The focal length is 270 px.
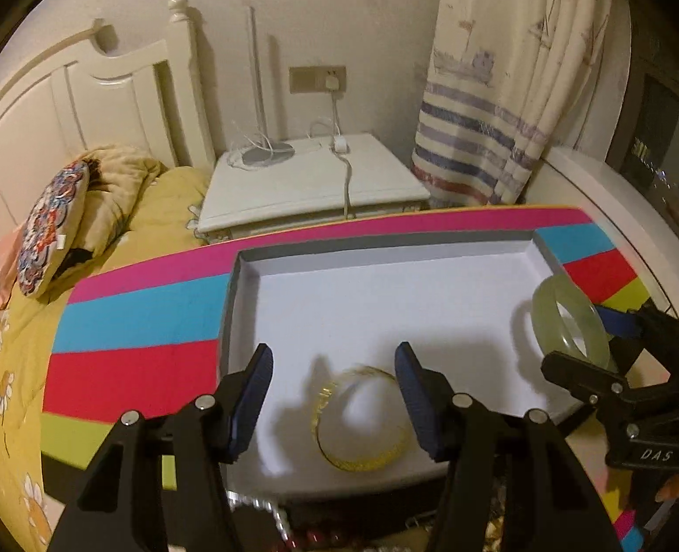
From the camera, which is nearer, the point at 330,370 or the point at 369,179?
the point at 330,370

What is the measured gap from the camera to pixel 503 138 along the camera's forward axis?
1.592 ft

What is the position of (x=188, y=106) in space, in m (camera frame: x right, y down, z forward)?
(-0.424, -0.484, 0.572)

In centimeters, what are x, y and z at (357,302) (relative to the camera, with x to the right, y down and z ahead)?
(1.4, 2.0, 20.8)

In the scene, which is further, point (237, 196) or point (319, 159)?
point (319, 159)

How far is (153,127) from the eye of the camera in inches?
22.89

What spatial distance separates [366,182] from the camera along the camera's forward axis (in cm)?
59.6

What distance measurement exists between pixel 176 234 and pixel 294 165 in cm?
34.3

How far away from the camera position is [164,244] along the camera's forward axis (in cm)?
49.8

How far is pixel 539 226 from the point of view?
0.290m

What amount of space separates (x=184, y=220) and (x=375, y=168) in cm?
47.9

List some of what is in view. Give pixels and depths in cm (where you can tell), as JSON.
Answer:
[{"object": "grey box", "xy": [243, 275], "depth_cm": 20.5}, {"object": "striped cloth", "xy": [133, 319], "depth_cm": 19.3}, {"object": "gold bangle", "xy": [360, 418]}]

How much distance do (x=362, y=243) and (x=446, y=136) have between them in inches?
20.68

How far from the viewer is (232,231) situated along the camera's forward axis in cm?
53.6

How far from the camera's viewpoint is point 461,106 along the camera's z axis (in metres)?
0.500

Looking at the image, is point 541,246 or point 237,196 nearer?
point 541,246

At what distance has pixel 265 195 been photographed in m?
0.567

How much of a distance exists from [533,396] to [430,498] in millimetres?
107
